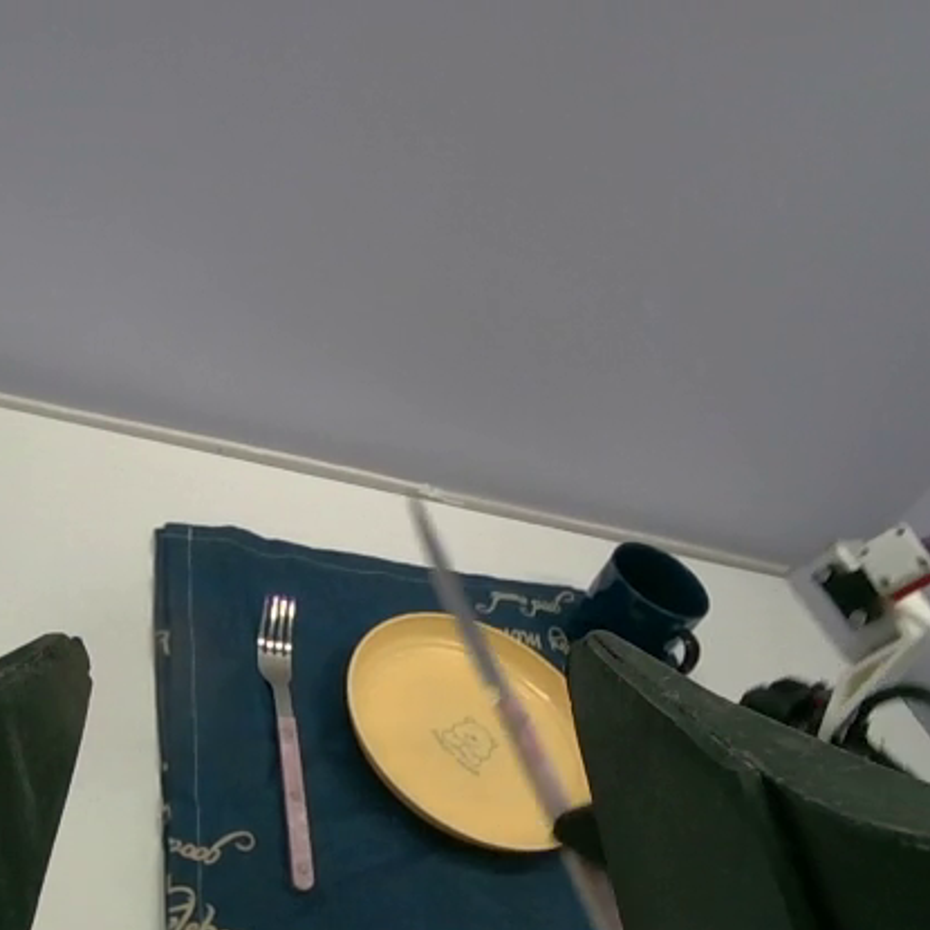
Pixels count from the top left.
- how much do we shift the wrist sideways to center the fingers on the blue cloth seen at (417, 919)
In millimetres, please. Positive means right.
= 37
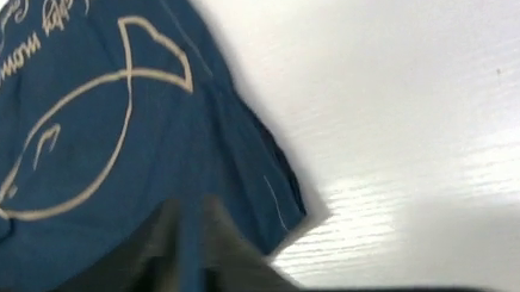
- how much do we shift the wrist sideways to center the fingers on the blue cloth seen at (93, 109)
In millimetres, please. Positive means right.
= -88
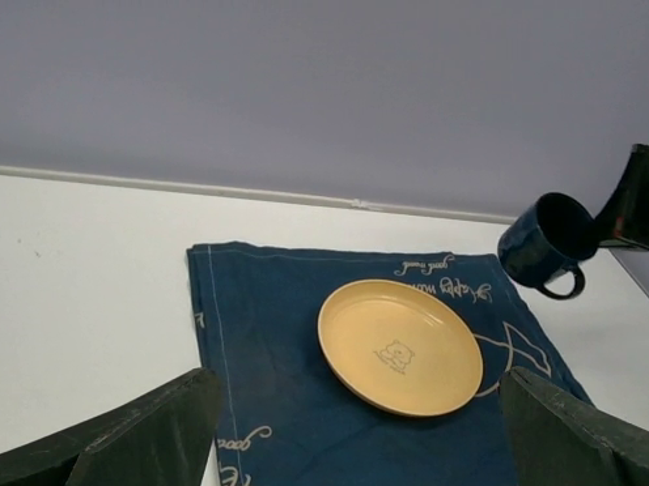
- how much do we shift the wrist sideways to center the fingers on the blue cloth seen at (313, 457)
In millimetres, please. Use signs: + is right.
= -54
